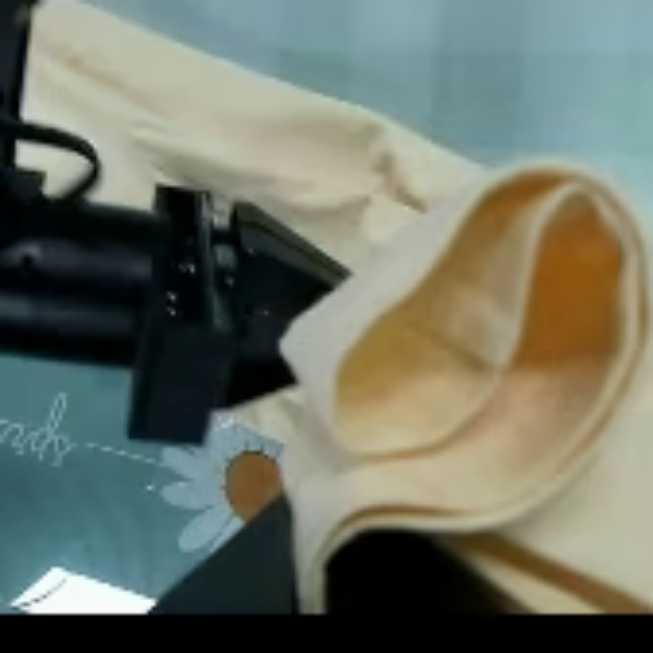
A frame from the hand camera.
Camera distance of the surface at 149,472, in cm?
49.9
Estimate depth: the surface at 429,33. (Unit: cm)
39.9
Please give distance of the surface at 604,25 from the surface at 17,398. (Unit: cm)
38.6
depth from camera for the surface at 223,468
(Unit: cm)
47.4
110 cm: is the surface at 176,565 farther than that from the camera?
No
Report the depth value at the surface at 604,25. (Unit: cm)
36.6
